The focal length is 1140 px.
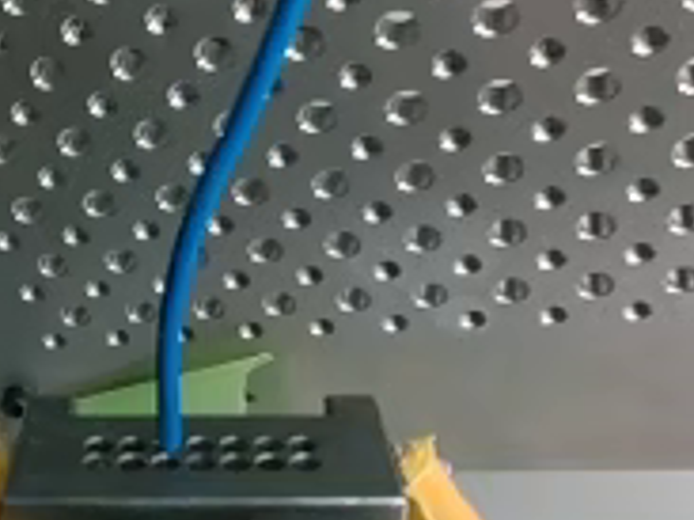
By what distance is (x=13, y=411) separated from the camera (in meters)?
0.35

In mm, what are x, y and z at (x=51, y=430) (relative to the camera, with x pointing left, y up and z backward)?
(32, -19, -120)

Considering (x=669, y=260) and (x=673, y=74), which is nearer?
(x=673, y=74)

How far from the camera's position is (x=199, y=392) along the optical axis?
1.115 ft

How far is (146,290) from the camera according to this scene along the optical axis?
31.7cm

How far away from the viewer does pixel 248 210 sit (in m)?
0.29

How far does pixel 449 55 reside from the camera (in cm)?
26.3

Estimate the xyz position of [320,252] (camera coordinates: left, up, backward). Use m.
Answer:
(0.007, 0.002, -0.301)

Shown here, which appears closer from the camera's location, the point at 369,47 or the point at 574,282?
the point at 369,47

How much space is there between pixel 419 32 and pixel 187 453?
157 mm

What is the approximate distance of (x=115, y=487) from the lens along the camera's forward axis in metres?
0.11

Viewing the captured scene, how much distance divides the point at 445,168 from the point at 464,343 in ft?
0.20

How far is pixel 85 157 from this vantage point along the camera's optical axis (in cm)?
28.4

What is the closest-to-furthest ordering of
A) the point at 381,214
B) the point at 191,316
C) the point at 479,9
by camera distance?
1. the point at 479,9
2. the point at 381,214
3. the point at 191,316

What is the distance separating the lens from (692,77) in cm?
26.3

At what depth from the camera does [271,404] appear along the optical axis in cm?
34.8

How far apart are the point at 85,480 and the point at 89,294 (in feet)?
0.70

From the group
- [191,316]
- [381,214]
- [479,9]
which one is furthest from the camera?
[191,316]

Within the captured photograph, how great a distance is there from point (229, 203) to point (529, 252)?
0.251ft

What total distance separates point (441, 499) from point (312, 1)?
0.15m

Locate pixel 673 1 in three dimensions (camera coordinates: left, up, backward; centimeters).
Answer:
(-6.5, 5.2, -24.8)

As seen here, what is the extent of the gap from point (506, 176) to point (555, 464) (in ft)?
0.37

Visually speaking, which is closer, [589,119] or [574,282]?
[589,119]
